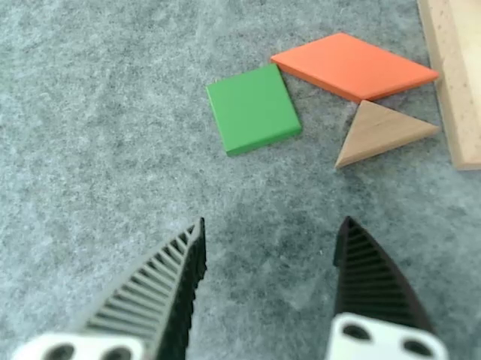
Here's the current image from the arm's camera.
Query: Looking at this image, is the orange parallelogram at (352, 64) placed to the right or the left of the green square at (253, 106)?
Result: right
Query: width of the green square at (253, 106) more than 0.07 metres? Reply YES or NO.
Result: NO
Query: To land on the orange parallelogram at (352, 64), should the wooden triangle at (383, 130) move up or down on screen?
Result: up
